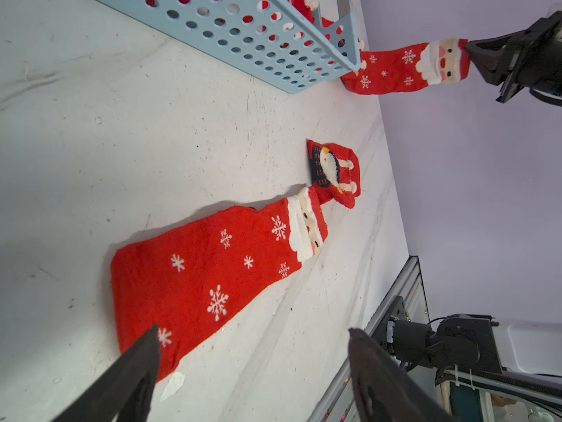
(1) If the frame stays fixed, which way must the picture move to put the snowflake sock at [187, 277] in the centre, left or right?
(1) right
(2) left
Solution: (1)
(2) If this photo were placed immediately to the left of another photo, would the snowflake sock at [187, 277] be closer to the join than to this photo's outer edge?
(1) yes
(2) no
Solution: (2)
